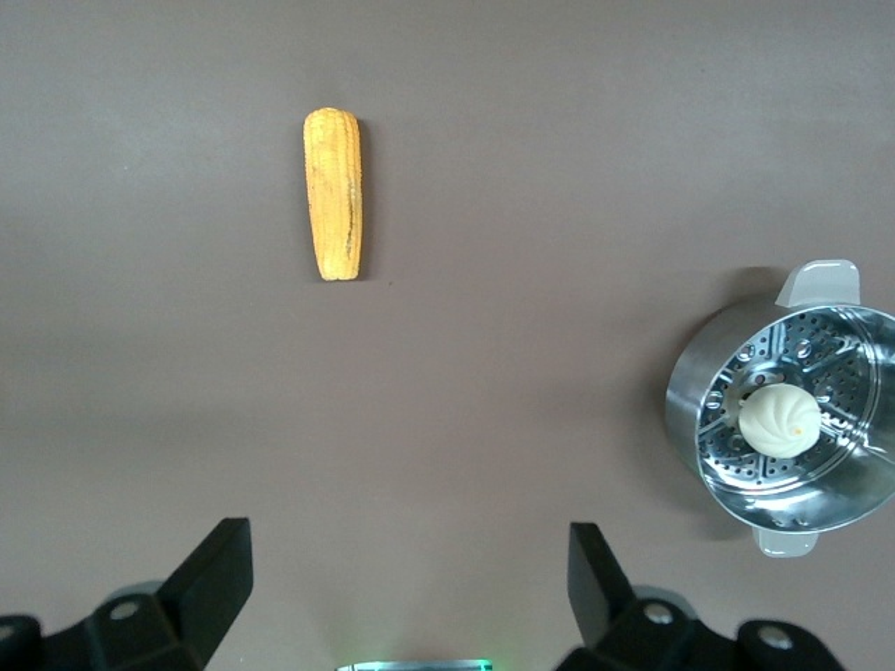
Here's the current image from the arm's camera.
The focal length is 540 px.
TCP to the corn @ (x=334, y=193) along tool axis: 35 cm
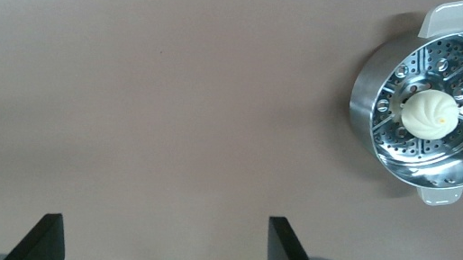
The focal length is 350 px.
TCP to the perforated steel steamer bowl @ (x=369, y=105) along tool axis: 34 cm
